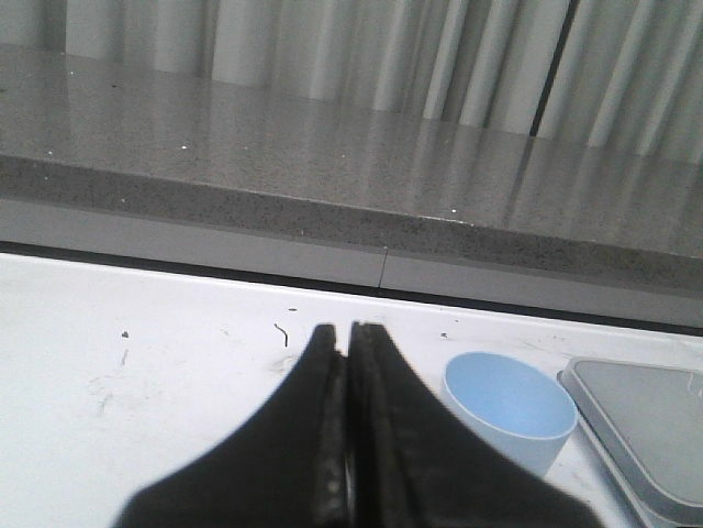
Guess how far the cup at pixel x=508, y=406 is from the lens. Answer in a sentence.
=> Along the camera's viewing axis, the cup at pixel x=508, y=406 is 35.2 centimeters out.
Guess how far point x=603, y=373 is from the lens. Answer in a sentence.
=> Along the camera's viewing axis, point x=603, y=373 is 42.9 centimeters out.
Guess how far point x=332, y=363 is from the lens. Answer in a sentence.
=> Along the camera's viewing axis, point x=332, y=363 is 10.4 centimeters out.
